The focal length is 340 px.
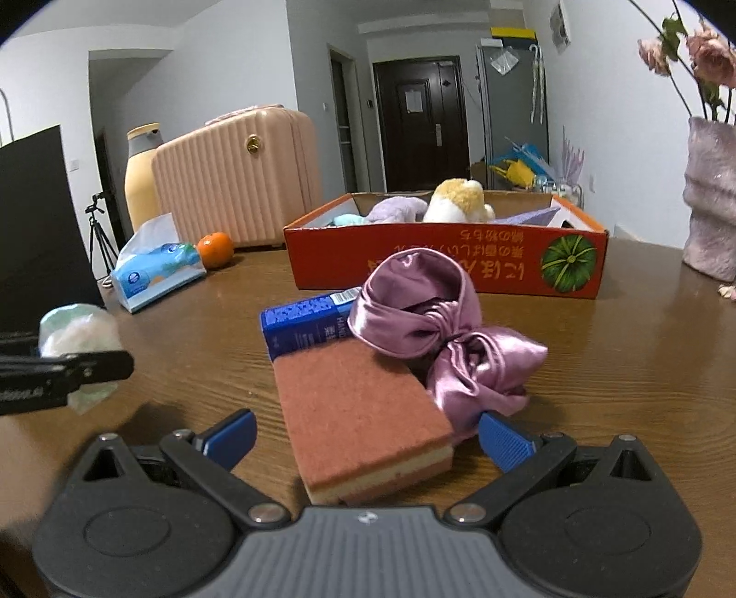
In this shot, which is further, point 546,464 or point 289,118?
point 289,118

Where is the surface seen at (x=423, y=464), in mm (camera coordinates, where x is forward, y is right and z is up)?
(149, 25, -61)

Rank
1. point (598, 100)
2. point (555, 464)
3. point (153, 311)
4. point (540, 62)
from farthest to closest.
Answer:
1. point (540, 62)
2. point (598, 100)
3. point (153, 311)
4. point (555, 464)

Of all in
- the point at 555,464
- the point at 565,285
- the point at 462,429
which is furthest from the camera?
the point at 565,285

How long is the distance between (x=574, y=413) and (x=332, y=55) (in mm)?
4134

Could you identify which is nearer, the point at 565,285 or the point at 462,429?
the point at 462,429

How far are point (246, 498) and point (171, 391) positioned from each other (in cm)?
22.7

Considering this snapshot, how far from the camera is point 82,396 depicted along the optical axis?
14.9cm

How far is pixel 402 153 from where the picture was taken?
172.06 inches

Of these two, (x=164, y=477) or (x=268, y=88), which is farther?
(x=268, y=88)

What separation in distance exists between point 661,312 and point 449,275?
27.2 centimetres

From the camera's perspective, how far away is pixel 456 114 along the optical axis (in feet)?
12.648

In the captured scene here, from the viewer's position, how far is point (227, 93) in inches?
92.02

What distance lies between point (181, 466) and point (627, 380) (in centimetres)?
26.1

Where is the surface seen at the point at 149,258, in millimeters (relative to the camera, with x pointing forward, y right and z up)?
(421, -323, 109)

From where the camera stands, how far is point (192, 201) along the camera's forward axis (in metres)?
0.530

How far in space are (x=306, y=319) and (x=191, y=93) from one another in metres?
3.607

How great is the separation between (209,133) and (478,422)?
1.884 ft

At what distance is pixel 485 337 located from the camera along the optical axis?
158 mm

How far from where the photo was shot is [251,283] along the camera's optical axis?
1.403 ft

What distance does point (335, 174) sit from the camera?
10.402 feet

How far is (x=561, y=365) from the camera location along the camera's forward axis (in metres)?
0.219

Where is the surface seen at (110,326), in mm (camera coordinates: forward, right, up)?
(179, -171, 4)
